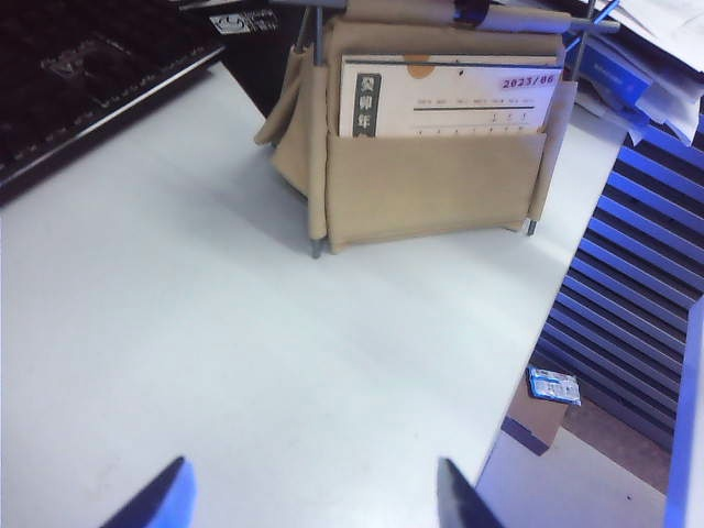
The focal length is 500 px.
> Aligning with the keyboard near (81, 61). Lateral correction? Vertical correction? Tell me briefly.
The offset is 197 mm to the left and 33 mm up.
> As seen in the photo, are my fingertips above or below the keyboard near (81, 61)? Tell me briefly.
In the photo, the fingertips are below the keyboard near (81, 61).
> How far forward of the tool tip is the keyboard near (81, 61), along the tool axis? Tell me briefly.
That'd be 323 mm.
